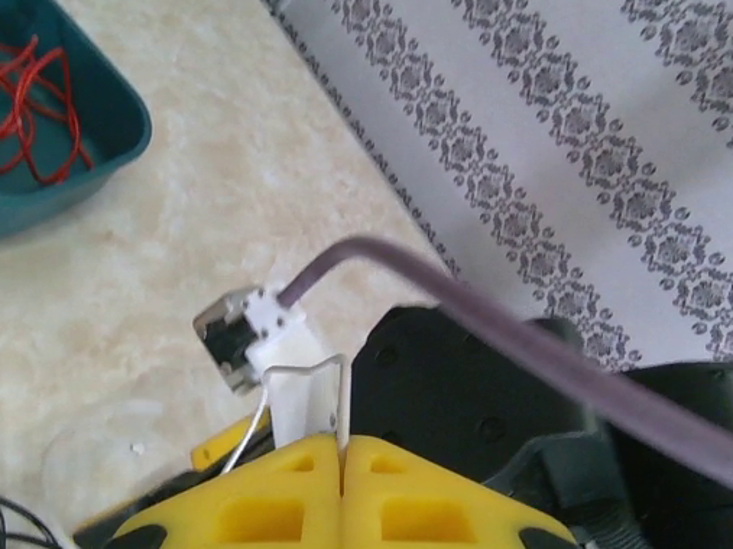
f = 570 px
(1) Tell me the distance from the viewpoint to the spot at pixel <172, 493>.
Solution: 21.0 cm.
(2) Which is closer to the camera if you compare the spot at pixel <421, 296> and the spot at pixel <684, 535>?
Solution: The spot at pixel <684, 535>.
(3) What's the distance to the spot at pixel <545, 16> from the camera position?
Solution: 64.3 cm.
(4) Distance, the spot at pixel <525, 429> to the spot at pixel <172, 493>?
Solution: 13.7 cm.
(5) Work out how far the spot at pixel <579, 94> is from the camera's viewpoint.
Solution: 64.7 cm.
(6) Estimate the distance from the camera to the spot at pixel <393, 481>.
Solution: 7.5 cm.
(7) Let me know the depth of the spot at pixel <525, 429>.
Solution: 14.3 cm.
